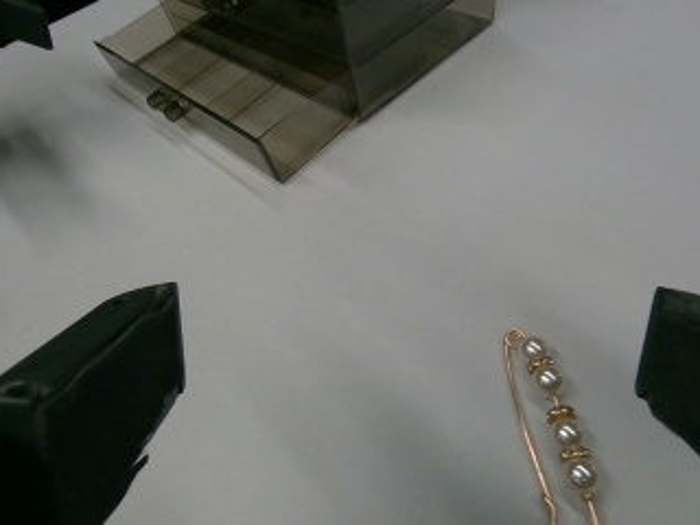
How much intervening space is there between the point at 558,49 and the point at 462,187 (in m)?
0.127

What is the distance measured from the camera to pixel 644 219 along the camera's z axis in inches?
7.80

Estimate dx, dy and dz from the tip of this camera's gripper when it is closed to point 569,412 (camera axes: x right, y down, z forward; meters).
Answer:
(0.063, 0.042, 0.045)

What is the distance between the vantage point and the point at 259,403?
0.191 meters

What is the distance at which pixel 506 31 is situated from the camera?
31.0 cm

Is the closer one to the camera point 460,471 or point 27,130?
point 460,471

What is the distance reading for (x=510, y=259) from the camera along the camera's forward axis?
0.202 m

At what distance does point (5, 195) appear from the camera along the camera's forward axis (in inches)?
12.76

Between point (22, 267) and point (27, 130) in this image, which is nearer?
point (22, 267)

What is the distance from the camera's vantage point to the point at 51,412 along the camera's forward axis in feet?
0.182

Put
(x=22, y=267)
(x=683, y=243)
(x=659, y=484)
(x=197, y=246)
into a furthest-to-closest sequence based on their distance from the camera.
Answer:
1. (x=22, y=267)
2. (x=197, y=246)
3. (x=683, y=243)
4. (x=659, y=484)

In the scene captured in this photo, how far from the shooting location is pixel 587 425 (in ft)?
0.516

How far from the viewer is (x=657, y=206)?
200mm

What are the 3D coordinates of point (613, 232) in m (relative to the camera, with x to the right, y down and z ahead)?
(0.112, -0.012, 0.198)

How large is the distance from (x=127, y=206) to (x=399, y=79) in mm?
181

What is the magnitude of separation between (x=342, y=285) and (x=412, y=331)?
0.040 meters

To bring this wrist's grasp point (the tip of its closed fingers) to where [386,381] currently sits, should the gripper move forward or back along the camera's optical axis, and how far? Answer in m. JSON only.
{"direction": "forward", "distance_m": 0.071}

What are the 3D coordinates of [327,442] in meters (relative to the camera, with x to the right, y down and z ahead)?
(-0.008, 0.067, 0.175)

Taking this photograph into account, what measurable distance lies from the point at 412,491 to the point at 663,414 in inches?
3.87

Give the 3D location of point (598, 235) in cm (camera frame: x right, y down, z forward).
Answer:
(10.6, -1.2, 19.9)

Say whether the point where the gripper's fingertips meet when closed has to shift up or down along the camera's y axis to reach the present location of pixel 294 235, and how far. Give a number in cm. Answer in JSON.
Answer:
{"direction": "up", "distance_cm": 2.2}

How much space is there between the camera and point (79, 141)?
1.135 feet

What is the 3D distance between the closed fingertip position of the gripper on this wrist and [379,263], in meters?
0.106

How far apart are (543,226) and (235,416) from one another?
0.505ft

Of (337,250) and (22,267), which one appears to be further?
(22,267)

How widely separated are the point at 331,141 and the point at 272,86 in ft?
0.265

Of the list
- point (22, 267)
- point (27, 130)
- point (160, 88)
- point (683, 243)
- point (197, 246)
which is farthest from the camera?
point (27, 130)
